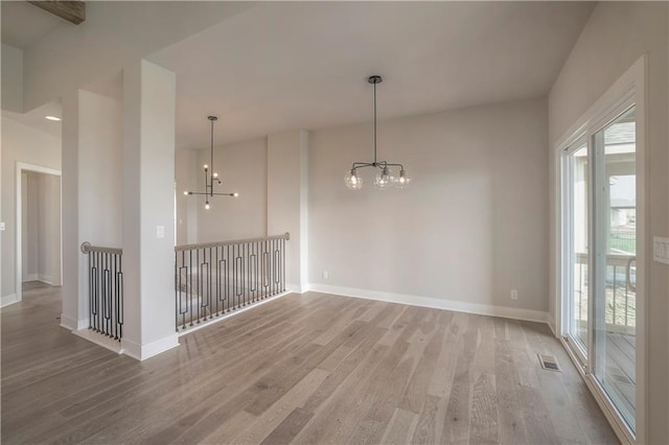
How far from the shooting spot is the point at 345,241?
5055mm

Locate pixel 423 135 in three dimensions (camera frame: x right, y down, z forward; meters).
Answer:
(1.35, -1.32, 4.39)

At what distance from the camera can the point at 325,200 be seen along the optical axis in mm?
5215

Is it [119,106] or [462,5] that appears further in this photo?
[119,106]

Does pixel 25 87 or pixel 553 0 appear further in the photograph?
pixel 25 87

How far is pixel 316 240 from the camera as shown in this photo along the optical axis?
5.33 meters

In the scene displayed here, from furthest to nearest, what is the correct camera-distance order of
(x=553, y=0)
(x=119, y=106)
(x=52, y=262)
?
(x=52, y=262) > (x=119, y=106) > (x=553, y=0)

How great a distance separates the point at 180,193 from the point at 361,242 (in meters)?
4.95

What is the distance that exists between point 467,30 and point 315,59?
1370mm

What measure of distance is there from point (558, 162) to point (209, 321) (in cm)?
455

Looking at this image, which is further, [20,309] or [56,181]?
[56,181]

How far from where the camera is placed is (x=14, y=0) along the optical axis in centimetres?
312

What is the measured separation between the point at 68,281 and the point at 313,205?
3558 millimetres

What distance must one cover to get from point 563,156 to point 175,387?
14.3ft

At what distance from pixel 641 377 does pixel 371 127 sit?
4.14m

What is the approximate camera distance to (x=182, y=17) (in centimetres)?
252

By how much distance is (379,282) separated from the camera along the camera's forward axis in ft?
15.6

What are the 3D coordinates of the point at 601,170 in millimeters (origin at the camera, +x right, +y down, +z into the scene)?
(2099, -407, 2279)

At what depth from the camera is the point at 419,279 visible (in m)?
4.44

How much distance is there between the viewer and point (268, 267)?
5.24 m

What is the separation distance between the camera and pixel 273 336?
11.0ft

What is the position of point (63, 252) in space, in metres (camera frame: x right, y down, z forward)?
(-3.39, 0.37, 3.63)

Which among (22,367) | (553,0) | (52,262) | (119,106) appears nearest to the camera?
(553,0)
